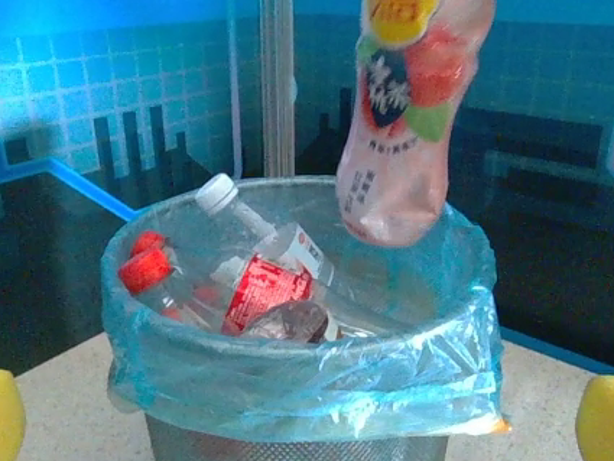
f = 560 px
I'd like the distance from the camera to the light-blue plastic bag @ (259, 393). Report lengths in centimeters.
Approximately 27.7 centimeters.
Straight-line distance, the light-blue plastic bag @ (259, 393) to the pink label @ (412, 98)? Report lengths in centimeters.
Around 16.7 centimeters, point to point.
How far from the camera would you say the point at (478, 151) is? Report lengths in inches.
I'd estimate 29.5 inches.
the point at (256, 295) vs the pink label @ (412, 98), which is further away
It's the point at (256, 295).
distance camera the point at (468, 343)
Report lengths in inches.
Its depth is about 12.2 inches.
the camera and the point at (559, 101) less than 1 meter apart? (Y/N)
Y.
